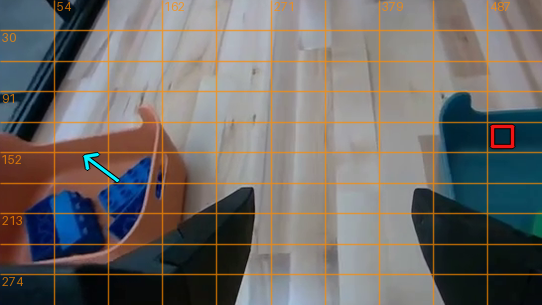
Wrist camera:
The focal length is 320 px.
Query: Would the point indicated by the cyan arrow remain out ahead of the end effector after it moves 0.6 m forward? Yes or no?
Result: No
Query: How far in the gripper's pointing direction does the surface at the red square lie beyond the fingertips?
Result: 0.189 m
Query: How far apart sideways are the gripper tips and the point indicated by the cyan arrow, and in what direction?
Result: 0.262 m to the left
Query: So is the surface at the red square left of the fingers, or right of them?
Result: Right
